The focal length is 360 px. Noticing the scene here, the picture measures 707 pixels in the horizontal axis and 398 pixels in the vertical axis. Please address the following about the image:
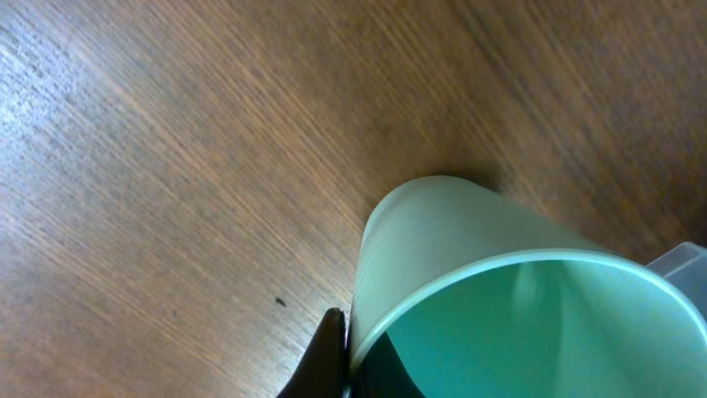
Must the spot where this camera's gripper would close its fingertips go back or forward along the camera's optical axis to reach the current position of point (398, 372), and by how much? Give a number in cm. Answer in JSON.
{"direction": "back", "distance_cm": 3.3}

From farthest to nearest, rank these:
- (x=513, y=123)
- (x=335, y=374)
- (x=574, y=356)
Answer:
(x=513, y=123) → (x=574, y=356) → (x=335, y=374)

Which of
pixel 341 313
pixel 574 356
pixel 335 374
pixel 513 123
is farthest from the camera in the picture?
pixel 513 123

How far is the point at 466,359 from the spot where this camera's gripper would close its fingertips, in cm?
6.0

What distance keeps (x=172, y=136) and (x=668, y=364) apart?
16.6cm

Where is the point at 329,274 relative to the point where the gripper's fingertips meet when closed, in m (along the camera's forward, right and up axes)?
(0.061, -0.010, 0.001)

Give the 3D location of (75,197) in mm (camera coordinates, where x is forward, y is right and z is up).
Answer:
(143, -112, 1)

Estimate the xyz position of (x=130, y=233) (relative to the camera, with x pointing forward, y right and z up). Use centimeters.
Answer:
(14.8, -9.3, -1.4)

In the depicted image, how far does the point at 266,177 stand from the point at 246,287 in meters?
0.052

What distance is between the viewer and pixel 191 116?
0.434 feet

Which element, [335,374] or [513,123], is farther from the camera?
[513,123]

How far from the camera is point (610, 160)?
0.140m

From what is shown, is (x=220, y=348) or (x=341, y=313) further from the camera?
(x=220, y=348)

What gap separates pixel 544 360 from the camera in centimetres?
12.2

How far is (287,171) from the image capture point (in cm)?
14.0

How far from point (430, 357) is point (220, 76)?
126 mm

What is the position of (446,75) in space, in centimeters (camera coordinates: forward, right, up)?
(12.9, 3.3, 4.5)

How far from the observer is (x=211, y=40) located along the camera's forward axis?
12.4cm

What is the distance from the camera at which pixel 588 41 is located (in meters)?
0.126

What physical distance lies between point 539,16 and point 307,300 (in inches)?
5.62

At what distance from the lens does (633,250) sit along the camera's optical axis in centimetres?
15.4

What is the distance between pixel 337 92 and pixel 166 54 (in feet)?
0.201

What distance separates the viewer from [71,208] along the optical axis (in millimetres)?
144

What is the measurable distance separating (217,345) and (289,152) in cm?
10.1

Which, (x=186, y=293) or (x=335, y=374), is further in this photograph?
(x=186, y=293)

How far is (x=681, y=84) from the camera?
0.430 ft

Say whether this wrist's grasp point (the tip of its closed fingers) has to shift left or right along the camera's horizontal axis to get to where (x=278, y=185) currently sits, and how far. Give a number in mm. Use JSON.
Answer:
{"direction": "left", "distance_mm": 29}
